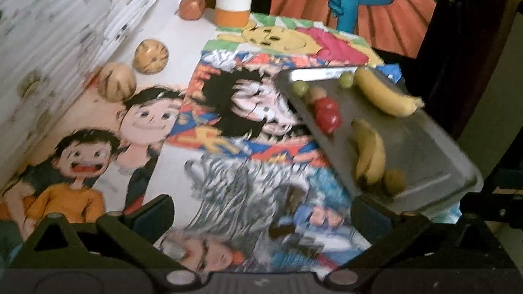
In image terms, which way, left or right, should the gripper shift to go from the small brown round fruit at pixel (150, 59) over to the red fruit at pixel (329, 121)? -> right
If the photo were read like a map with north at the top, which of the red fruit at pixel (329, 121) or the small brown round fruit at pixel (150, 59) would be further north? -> the small brown round fruit
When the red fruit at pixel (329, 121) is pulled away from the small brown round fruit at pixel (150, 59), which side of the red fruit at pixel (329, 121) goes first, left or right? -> right
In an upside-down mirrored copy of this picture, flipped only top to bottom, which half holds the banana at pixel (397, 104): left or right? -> right
